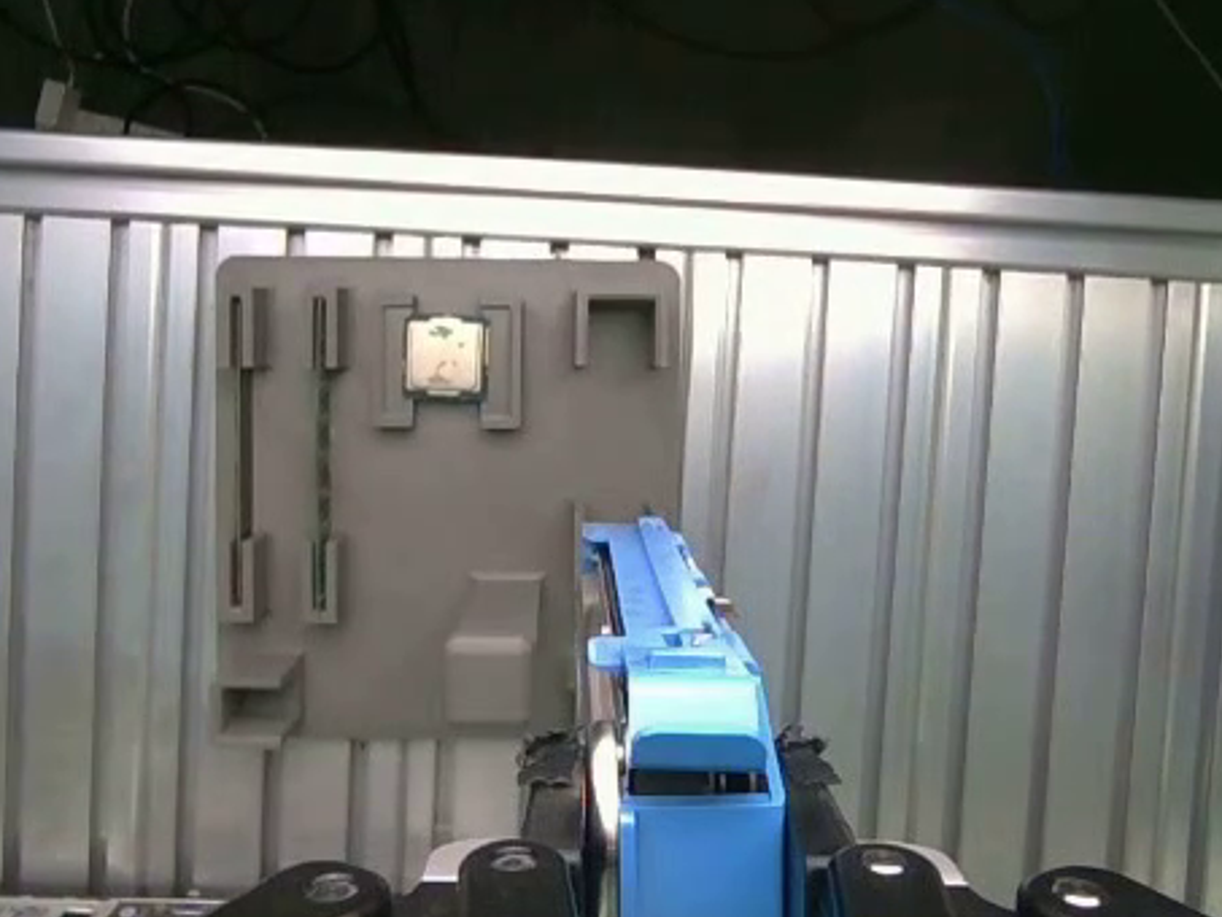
gripper opening for the square silver processor chip (centimetres): 3.4
depth at the square silver processor chip (centimetres): 46.3
